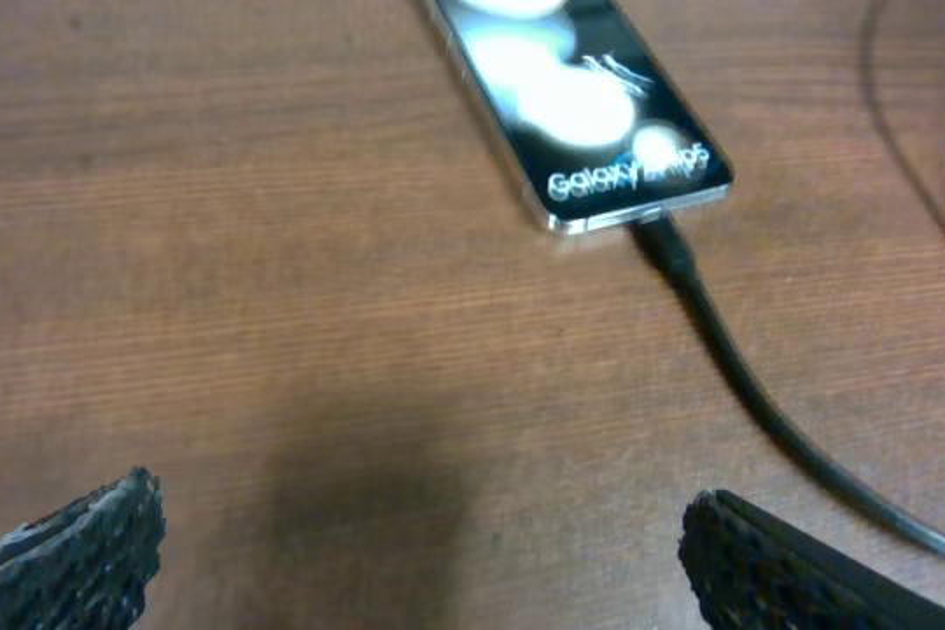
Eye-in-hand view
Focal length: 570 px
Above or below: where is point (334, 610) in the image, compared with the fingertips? below
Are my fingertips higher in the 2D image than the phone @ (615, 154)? no
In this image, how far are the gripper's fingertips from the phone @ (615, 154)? about 5.3 in
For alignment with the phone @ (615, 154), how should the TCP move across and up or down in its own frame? right 2.3 in; up 1.5 in
